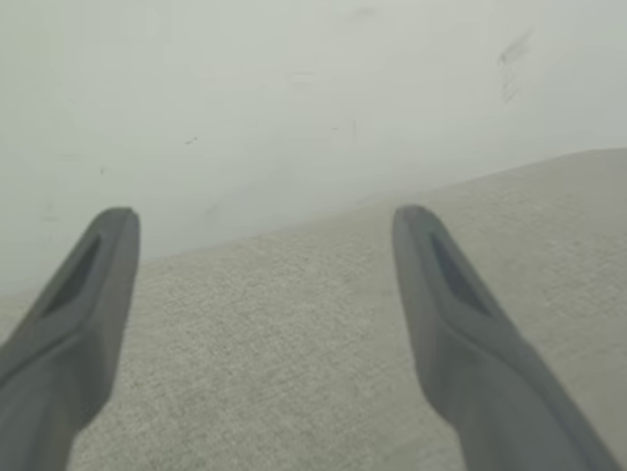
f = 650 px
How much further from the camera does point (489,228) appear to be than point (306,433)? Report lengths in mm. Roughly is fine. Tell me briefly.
144 millimeters more distance.
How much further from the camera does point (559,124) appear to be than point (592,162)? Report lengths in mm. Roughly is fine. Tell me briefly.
286 millimeters more distance.
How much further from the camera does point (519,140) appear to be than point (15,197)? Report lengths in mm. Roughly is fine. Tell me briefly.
302 millimeters more distance.
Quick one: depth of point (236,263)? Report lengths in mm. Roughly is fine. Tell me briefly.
About 317 millimeters from the camera.
